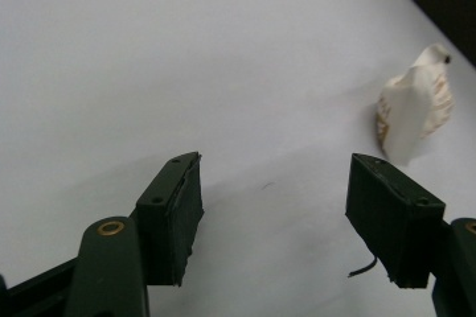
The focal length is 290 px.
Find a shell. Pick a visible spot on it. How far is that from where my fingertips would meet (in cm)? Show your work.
Where the fingertips would meet: at (274, 177), depth ≈ 11.4 cm
Shell: at (414, 105), depth ≈ 11.7 cm
Ahead = object depth − fingertip depth = 11.7 − 11.4 = 0.3 cm
Right of the fingertips ≈ 5.8 cm
Down from the fingertips ≈ -3.0 cm
Distance = √(ahead² + right² + down²) = √(0.3² + 5.8² + (-3.0)²) = 6.5 cm
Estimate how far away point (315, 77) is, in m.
0.152
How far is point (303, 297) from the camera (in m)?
0.111
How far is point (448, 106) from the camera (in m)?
0.122
